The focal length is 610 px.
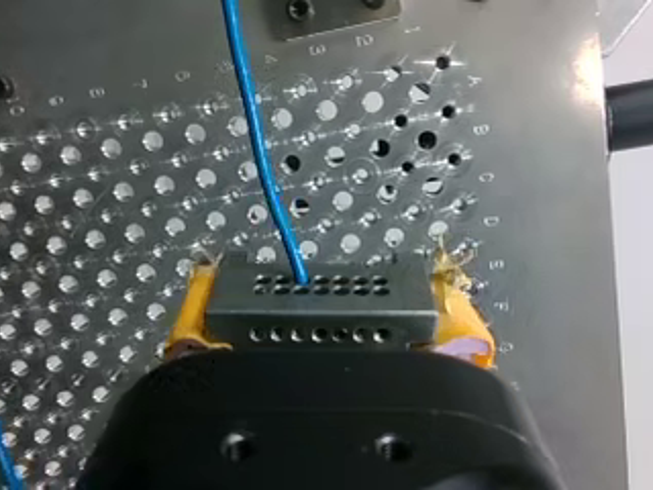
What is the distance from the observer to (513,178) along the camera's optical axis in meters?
0.265

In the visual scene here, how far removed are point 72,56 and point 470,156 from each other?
0.588 ft

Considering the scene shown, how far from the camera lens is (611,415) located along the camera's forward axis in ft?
0.946

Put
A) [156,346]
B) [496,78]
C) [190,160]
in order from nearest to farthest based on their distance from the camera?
[496,78] < [190,160] < [156,346]

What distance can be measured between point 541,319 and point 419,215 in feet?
0.242

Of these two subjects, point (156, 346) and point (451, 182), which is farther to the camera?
point (156, 346)

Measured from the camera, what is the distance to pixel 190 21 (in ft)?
0.856

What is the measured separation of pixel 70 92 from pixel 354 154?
13.0cm

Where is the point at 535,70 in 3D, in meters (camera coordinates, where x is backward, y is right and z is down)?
(-0.253, 0.085, -0.071)

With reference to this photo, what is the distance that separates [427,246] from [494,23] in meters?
0.096

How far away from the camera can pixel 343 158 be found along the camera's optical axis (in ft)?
0.884

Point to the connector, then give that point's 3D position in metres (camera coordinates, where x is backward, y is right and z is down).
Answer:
(321, 307), at (-0.112, -0.001, 0.011)

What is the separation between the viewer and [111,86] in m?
0.272

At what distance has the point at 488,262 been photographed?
27.5 cm

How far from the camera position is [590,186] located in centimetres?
26.2

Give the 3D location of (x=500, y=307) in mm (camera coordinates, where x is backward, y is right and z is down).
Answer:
(-280, 80, 28)

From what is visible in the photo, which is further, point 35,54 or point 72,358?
point 72,358

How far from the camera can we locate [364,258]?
11.07 inches
